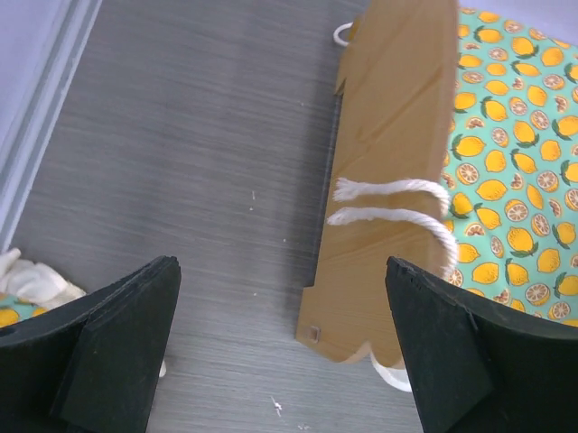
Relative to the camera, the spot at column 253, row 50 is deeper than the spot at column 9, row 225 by 100 millimeters.
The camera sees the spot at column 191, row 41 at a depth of 459 millimeters.
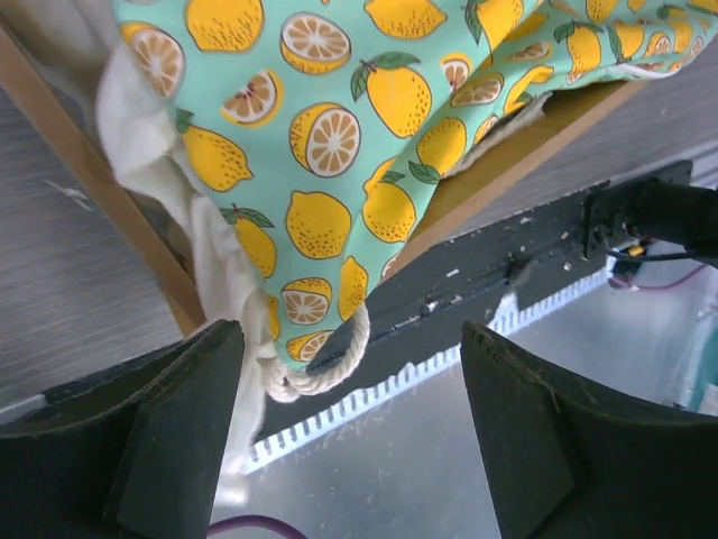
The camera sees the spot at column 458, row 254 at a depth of 377 millimeters.
